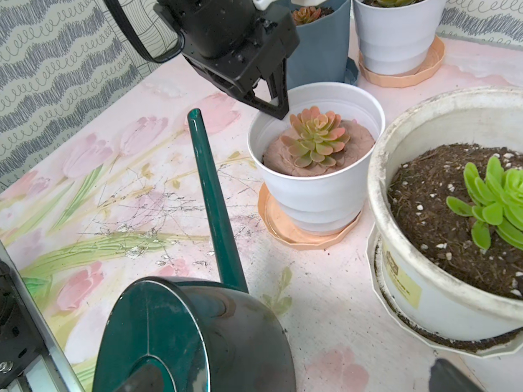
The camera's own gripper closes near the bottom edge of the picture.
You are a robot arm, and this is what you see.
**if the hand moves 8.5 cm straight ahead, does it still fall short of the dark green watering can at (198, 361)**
no

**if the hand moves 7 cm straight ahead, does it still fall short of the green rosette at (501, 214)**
yes

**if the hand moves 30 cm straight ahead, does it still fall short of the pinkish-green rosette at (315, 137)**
no

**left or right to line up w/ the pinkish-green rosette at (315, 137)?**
right

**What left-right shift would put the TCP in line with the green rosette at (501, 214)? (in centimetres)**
13.5 to the right

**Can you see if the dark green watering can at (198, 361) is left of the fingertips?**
yes

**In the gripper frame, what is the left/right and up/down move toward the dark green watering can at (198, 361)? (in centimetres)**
5.1 to the left; 4.4 down

